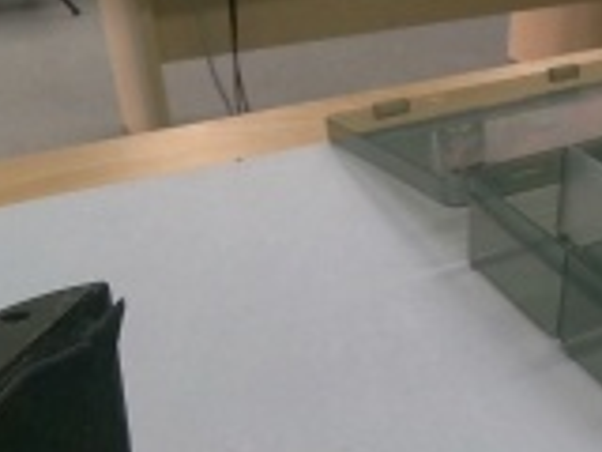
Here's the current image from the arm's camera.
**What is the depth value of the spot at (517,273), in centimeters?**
approx. 29.8 centimeters

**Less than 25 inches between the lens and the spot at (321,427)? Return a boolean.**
true

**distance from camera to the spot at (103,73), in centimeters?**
approx. 261.2 centimeters

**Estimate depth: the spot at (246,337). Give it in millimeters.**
approx. 303 millimeters

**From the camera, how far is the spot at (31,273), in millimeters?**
approx. 352 millimeters

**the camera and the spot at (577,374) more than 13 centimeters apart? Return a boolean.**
true

